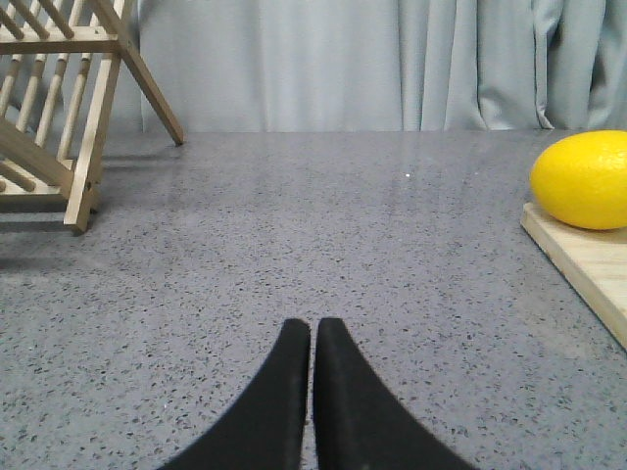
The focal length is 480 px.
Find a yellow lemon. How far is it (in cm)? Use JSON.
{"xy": [578, 178], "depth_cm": 30.9}
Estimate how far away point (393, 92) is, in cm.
67.5
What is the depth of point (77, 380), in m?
0.236
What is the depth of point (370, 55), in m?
0.653
